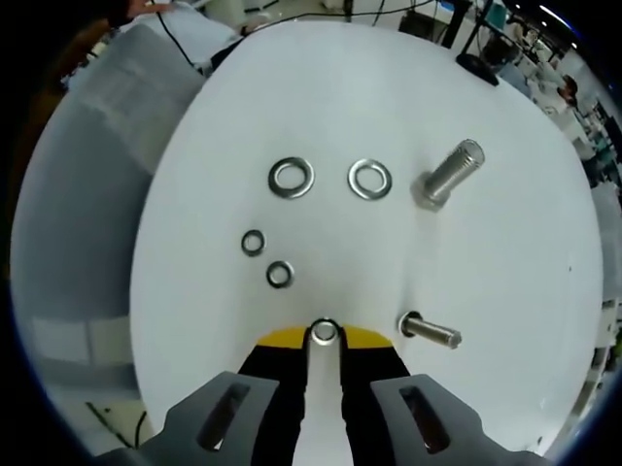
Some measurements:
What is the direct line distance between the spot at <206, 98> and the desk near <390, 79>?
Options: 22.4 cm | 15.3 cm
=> 22.4 cm
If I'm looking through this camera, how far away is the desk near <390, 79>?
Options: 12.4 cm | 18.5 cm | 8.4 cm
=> 18.5 cm
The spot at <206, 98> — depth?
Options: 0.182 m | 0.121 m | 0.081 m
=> 0.182 m
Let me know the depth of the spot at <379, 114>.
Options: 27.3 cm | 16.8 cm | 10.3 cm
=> 16.8 cm
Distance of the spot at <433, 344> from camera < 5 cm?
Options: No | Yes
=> No
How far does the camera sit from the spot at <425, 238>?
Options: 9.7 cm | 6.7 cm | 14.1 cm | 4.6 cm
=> 14.1 cm
